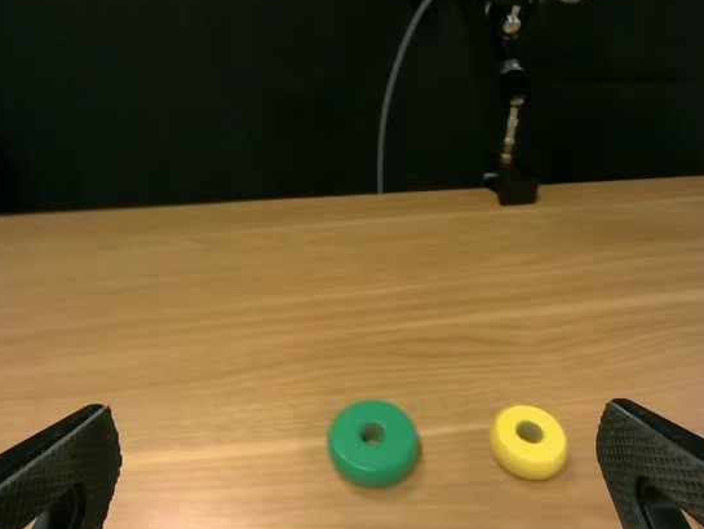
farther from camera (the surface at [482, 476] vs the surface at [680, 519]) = the surface at [482, 476]
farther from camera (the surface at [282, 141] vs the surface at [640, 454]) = the surface at [282, 141]
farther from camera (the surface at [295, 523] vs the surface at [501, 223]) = the surface at [501, 223]
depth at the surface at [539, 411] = 13.3 in
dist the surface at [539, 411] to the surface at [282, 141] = 18.7 in
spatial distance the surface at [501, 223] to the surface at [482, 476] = 12.6 in
